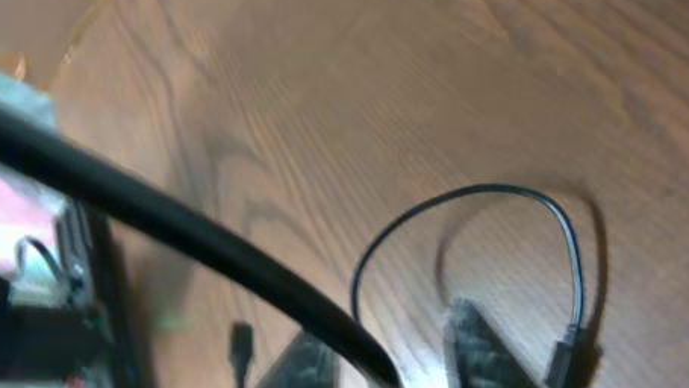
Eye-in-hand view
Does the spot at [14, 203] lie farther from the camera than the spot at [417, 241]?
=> Yep.
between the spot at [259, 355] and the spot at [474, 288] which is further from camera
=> The spot at [259, 355].
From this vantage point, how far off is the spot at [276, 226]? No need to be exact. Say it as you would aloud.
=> Thirty-eight centimetres.
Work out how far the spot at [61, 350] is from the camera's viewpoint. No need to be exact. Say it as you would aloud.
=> Forty-two centimetres.
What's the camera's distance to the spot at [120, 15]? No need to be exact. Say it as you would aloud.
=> Seventy-three centimetres.
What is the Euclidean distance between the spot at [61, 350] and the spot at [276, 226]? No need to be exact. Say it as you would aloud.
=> Twenty-one centimetres.
